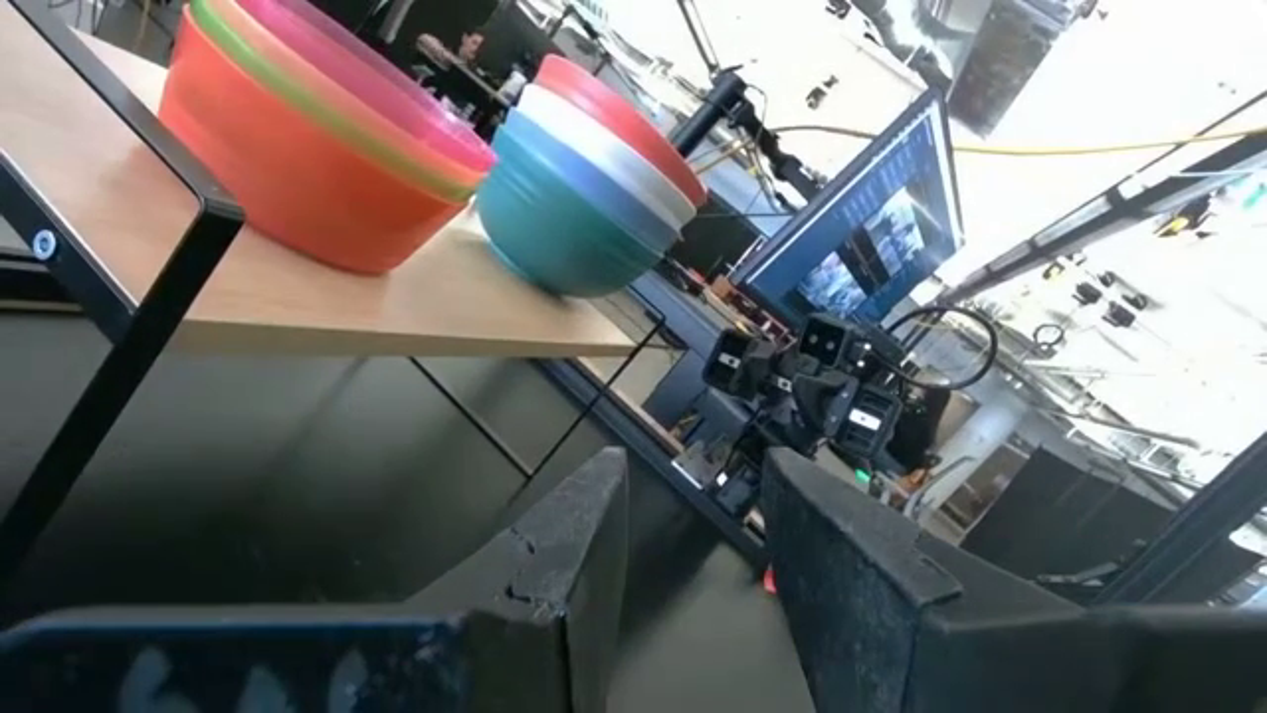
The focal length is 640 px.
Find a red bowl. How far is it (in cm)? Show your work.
Location: (561, 76)
Endpoints: (543, 61), (702, 185)
Size in the image = sqrt((702 - 543)^2 + (185 - 61)^2) = 202 px
Physical size: about 13.0 cm
Distance = focal length * physical size / size in the image = 640 * 13.0 / 202 = 41.2 cm
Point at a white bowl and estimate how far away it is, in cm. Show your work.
Location: (575, 127)
Endpoints: (525, 91), (692, 218)
Size in the image = sqrt((692 - 525)^2 + (218 - 91)^2) = 210 px
Physical size: about 13.7 cm
Distance = focal length * physical size / size in the image = 640 * 13.7 / 210 = 41.8 cm
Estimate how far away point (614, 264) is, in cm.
43.7
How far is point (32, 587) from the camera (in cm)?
22.5
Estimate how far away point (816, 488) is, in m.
0.087
